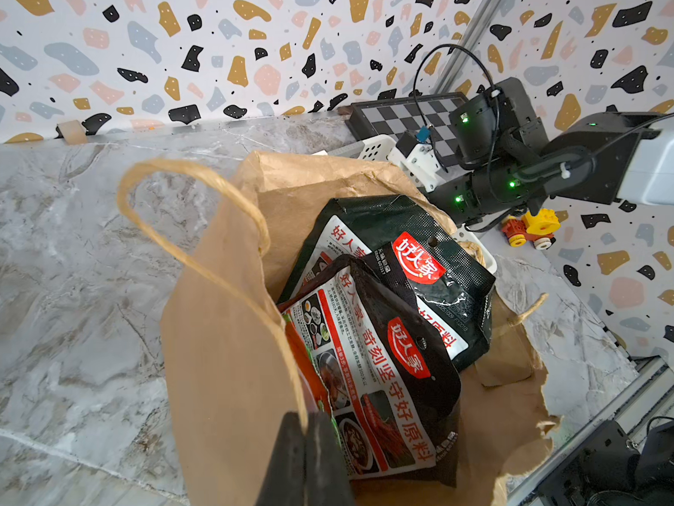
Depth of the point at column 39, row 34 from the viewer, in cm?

35.8

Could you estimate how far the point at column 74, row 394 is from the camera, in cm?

29.4

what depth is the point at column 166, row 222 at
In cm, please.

42.6

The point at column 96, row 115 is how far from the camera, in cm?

46.2

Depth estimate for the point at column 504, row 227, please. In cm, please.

64.8

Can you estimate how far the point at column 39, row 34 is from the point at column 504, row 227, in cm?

83.1

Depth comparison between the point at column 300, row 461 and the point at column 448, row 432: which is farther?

point at column 448, row 432

